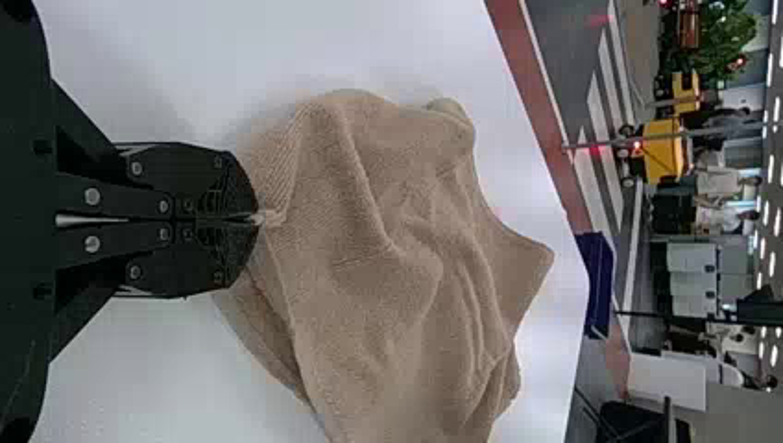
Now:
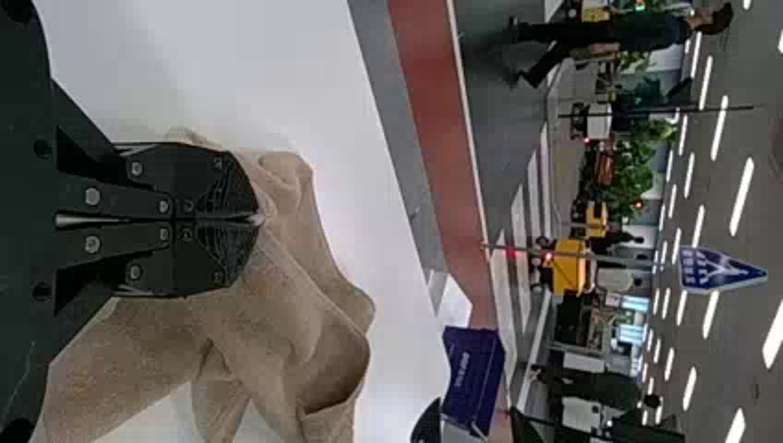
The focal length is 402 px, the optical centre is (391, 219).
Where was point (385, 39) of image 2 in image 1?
out of view
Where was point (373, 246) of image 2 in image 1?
[506, 157]
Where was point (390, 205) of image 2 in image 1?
[512, 109]
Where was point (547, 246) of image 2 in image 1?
[633, 134]
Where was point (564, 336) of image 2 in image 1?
[664, 227]
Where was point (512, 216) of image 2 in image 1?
[590, 110]
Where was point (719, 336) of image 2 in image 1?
out of view
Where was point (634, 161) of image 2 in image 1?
[727, 10]
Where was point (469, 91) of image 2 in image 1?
out of view
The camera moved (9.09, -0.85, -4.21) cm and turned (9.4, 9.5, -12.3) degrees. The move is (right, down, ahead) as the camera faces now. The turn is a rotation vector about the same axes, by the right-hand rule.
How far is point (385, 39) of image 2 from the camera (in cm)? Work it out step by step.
Same point in image 1: out of view, so can't triangulate
Depth ≈ 205.5 cm
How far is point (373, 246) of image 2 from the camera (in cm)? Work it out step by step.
Same point in image 1: (506, 157)
Lens distortion: small
With the camera's turn undone = (506, 157) rotated by (-9.4, -9.5, 12.3) degrees = (439, 242)
Disparity in x = 439 − 373 = 66 px
Pixels from centre = 439 − 391 = 48 px
Depth = (focal length × move right − pixels from centre × move ahead) ÷ disparity = (402 × 9.09 − 48 × (-4.21)) ÷ 66 = (3654.18 − (-202.08)) ÷ 66 = 3856.26 ÷ 66 = 58.4 cm
